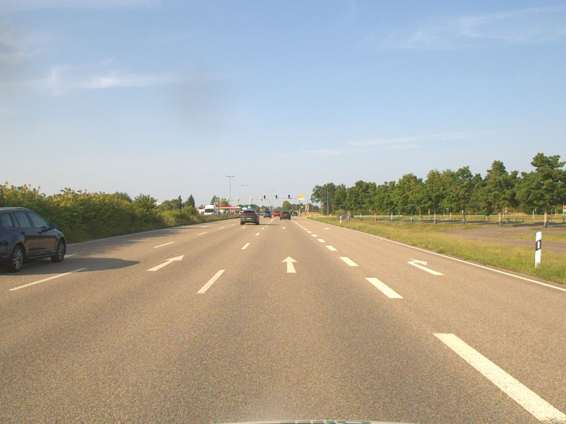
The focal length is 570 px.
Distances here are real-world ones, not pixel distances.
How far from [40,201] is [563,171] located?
5813cm

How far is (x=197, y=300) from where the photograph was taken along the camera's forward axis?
31.6ft

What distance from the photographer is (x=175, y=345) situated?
6.54m

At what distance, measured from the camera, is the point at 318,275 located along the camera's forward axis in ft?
45.0

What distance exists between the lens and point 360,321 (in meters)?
8.05

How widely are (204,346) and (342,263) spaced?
10605 millimetres

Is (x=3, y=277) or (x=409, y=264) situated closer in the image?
(x=3, y=277)

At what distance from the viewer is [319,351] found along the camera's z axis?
6.32m

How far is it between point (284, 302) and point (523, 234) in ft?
170

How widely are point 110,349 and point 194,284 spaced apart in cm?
541

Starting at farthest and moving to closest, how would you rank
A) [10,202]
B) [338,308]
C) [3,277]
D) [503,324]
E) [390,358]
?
[10,202] > [3,277] > [338,308] > [503,324] > [390,358]

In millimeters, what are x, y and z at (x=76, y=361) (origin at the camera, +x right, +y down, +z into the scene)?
(-2082, 1444, 5810)

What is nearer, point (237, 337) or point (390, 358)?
point (390, 358)

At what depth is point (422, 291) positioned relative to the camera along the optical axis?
10965 millimetres

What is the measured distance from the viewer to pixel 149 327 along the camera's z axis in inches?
296

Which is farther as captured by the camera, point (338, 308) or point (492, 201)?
point (492, 201)

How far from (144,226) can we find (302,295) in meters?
31.7

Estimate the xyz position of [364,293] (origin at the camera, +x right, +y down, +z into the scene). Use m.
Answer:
(1.55, 1.47, 10.78)

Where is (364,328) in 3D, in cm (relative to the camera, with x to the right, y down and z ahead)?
(108, 147, 752)

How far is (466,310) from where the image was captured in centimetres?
901

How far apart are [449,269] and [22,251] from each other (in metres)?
10.8

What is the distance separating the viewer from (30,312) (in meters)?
8.52

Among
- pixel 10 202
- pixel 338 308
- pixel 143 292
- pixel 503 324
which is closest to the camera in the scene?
pixel 503 324
